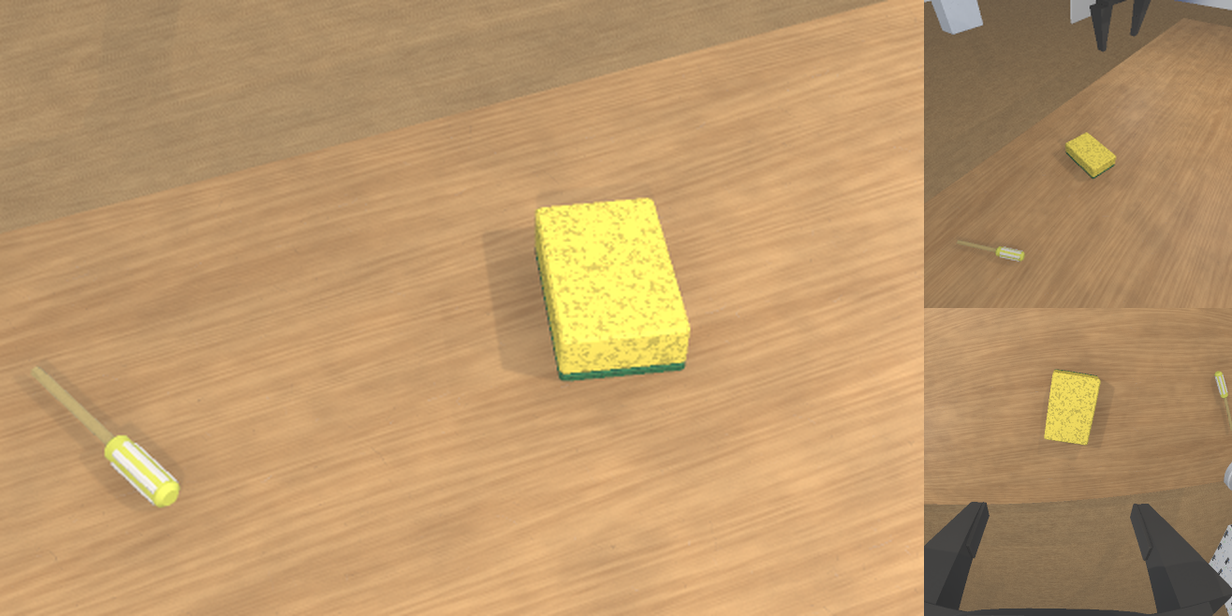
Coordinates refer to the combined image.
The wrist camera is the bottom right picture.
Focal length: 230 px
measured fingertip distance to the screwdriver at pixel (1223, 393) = 404 mm
